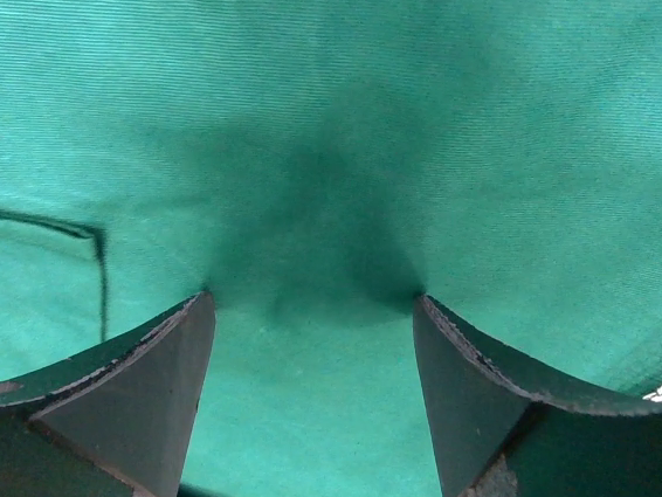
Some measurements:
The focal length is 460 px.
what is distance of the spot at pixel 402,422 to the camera That's 19.0 centimetres.
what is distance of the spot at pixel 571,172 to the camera That's 12.3 centimetres.
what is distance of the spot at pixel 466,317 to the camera That's 15.5 centimetres.
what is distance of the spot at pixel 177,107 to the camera That's 11.7 centimetres.
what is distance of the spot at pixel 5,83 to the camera That's 11.5 centimetres.
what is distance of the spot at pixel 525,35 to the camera That's 10.4 centimetres.
